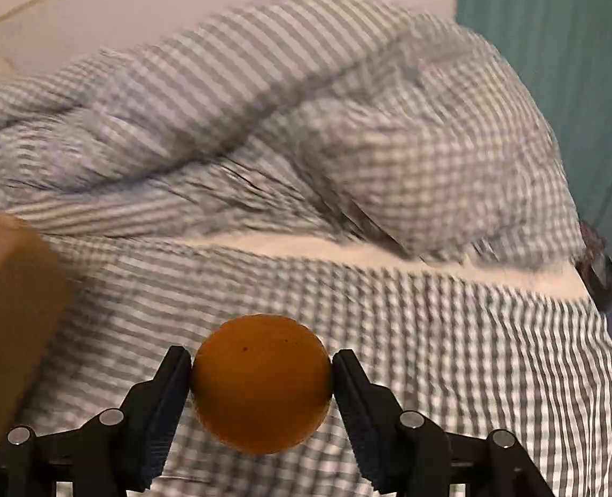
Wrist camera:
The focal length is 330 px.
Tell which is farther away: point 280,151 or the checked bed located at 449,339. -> Point 280,151.
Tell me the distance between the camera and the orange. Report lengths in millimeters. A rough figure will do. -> Depth: 102 mm.
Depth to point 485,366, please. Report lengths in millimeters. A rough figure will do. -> About 339 mm from the camera.
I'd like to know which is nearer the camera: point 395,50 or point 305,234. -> Going with point 395,50.
